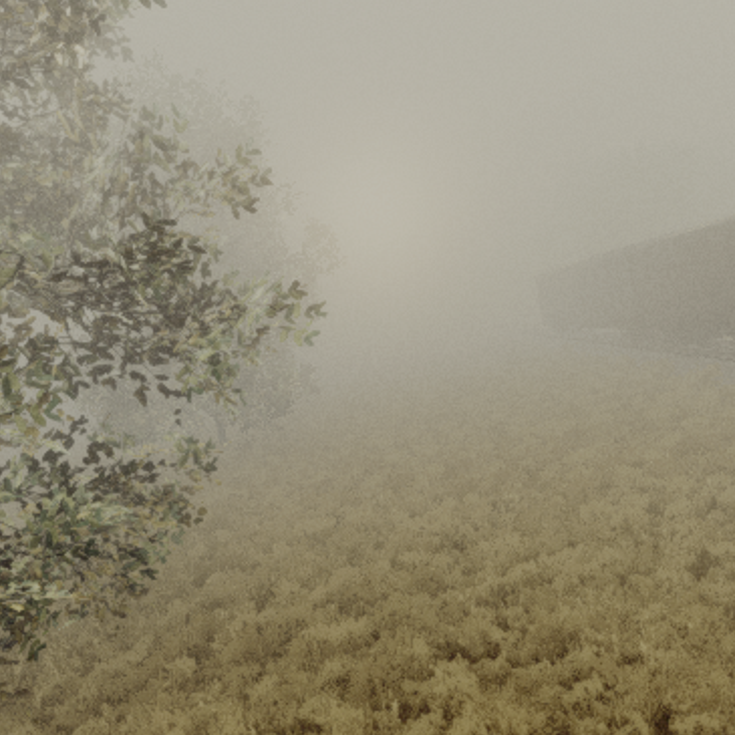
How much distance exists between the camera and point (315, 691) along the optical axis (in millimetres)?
8259

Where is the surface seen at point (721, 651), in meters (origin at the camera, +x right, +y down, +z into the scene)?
(3.96, 3.17, 6.63)

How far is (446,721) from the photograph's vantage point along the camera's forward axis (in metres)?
6.99

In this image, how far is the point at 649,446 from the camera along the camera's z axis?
15.1 metres

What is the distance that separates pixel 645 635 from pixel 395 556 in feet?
19.0

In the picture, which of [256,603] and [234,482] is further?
[234,482]

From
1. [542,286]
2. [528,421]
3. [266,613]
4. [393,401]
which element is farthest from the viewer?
[542,286]

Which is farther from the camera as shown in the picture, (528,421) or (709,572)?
(528,421)

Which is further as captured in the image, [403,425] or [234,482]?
[403,425]

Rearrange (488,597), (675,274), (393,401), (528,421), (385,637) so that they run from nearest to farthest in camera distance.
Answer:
(385,637) → (488,597) → (528,421) → (675,274) → (393,401)

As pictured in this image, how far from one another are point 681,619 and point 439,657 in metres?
3.23

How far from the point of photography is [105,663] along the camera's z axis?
389 inches

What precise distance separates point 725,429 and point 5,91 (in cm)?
1547

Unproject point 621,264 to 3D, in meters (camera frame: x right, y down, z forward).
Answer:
(12.04, -4.69, 30.59)

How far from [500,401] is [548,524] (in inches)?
580

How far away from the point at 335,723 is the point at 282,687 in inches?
59.5

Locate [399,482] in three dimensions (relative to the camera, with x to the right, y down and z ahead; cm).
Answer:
(89, 314, 1698)

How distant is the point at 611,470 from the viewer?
14389 mm

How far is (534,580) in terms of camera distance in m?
9.80

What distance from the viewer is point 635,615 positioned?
326 inches

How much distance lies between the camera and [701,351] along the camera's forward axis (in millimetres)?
25871

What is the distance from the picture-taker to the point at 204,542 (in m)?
14.9
